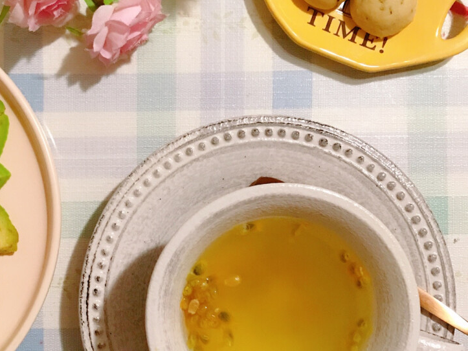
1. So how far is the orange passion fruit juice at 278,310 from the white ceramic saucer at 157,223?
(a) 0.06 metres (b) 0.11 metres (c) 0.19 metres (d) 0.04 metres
a
